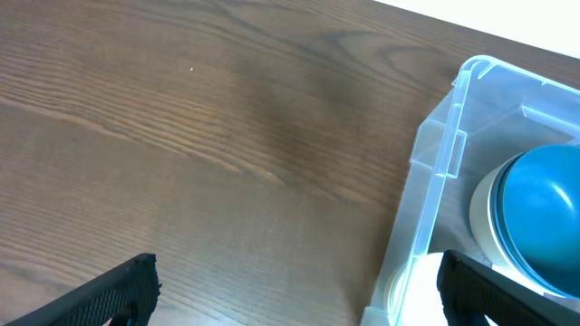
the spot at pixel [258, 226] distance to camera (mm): 380
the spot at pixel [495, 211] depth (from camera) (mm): 324
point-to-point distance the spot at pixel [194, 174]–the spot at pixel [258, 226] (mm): 111
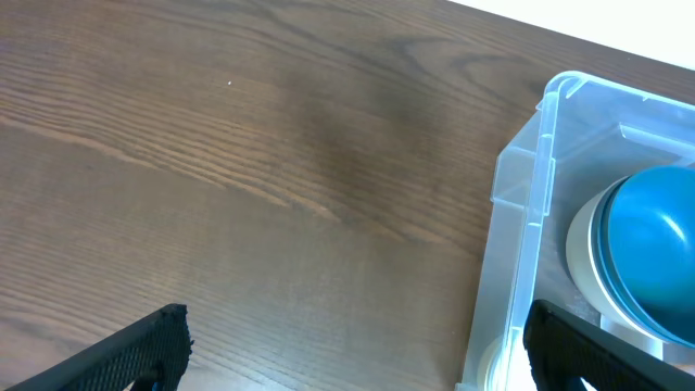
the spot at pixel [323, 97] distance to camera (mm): 440
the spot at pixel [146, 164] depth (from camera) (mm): 398
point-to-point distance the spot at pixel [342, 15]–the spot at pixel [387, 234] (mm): 304
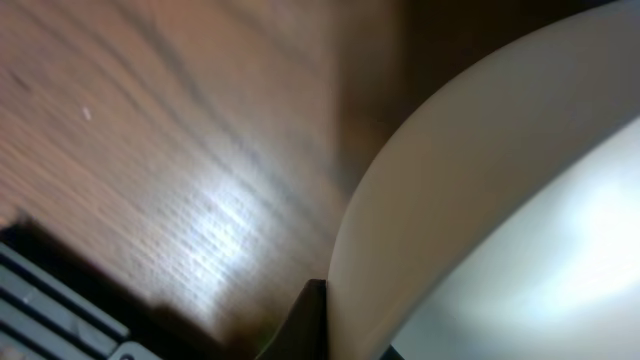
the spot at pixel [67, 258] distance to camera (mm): 219
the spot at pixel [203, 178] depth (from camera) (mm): 214
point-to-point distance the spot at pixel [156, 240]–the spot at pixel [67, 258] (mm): 62
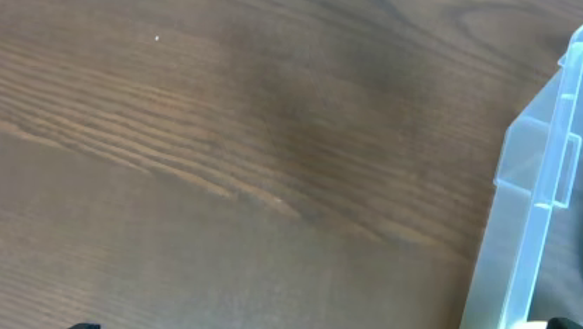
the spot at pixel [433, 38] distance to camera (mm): 462
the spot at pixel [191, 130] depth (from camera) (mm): 420
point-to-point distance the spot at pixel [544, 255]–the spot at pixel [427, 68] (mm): 206
